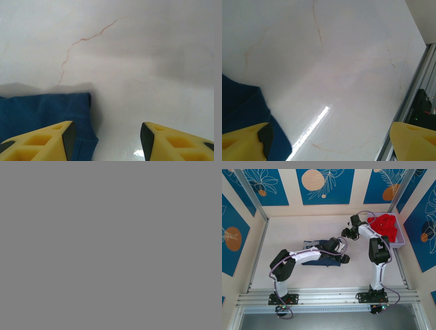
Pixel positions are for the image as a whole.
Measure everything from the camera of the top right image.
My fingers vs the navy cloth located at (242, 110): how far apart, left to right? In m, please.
left: 0.093m
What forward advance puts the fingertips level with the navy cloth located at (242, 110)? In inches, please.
around 1.5in
